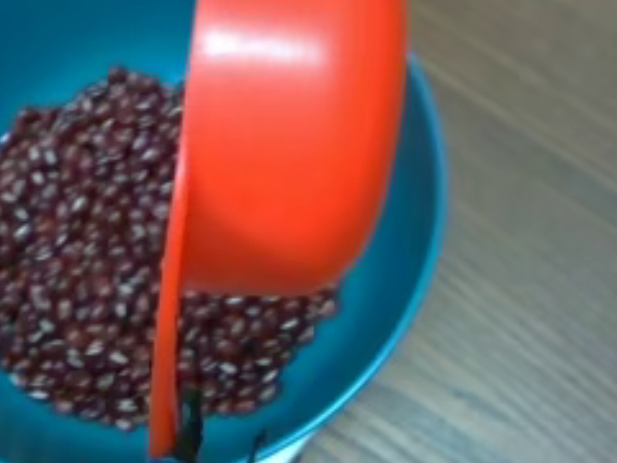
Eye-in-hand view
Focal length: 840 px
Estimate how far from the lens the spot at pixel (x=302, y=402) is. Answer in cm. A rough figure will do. About 24 cm
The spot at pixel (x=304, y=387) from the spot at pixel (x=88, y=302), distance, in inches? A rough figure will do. About 3 in
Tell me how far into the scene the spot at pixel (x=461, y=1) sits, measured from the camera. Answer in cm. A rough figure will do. About 37 cm
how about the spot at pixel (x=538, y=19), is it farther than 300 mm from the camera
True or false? True
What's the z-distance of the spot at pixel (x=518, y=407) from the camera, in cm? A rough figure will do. About 31 cm
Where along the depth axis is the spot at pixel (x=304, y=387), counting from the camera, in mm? About 254 mm
